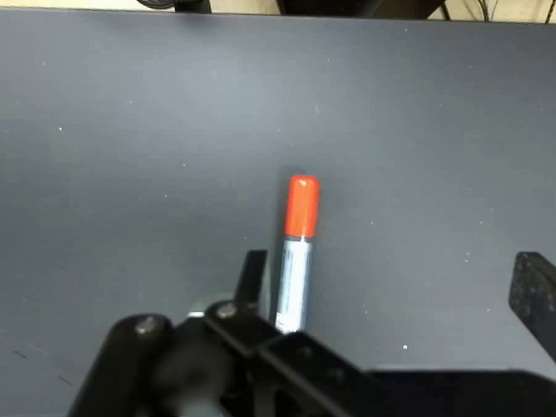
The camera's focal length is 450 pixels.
- Length of the red cap (longest side) in centimetres?
= 3.7
